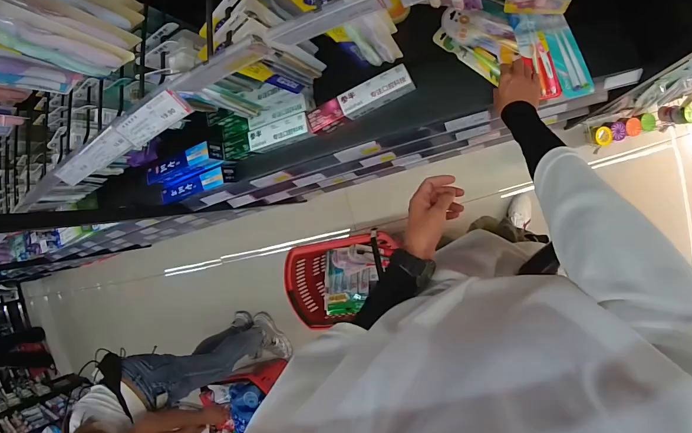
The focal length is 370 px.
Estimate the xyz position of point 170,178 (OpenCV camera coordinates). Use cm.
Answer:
(-45.4, -8.1, 84.9)

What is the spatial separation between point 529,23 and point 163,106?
2.193 ft

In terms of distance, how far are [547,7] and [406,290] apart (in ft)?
1.416

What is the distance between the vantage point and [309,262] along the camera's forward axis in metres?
1.428

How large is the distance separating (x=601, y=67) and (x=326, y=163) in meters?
0.629

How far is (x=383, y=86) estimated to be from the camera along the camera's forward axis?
67.4cm

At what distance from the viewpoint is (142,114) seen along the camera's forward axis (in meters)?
0.328

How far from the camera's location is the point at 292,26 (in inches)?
10.03

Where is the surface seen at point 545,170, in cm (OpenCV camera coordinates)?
(23.4, -5.1, 38.0)

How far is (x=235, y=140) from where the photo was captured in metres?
0.793

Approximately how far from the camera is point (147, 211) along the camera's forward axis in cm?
97.1

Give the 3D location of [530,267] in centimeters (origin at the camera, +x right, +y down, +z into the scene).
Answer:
(25.2, 7.7, 45.7)

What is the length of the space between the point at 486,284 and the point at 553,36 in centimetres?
53.9

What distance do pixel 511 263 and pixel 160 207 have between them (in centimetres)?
89.6

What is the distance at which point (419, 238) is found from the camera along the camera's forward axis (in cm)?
50.1

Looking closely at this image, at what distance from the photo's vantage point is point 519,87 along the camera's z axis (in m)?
0.540

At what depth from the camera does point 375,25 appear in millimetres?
366
